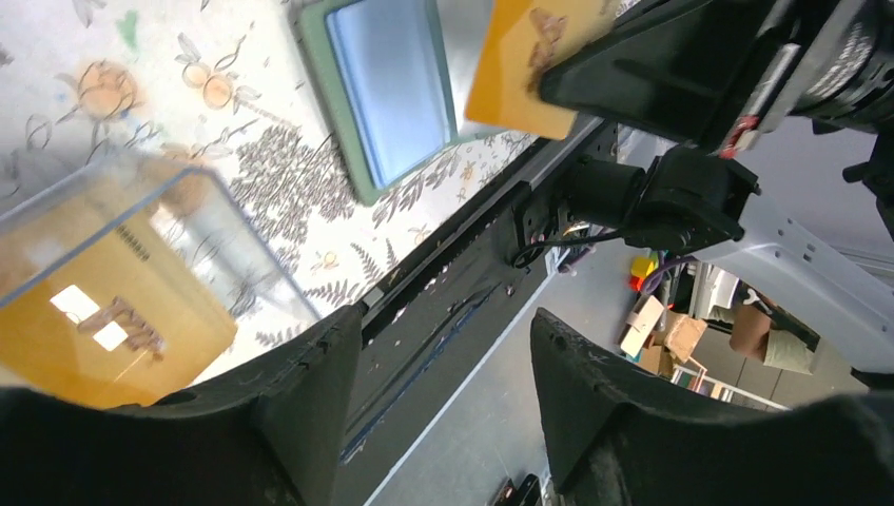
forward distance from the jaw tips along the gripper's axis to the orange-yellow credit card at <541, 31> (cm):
11.0
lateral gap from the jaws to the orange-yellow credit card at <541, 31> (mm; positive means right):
40
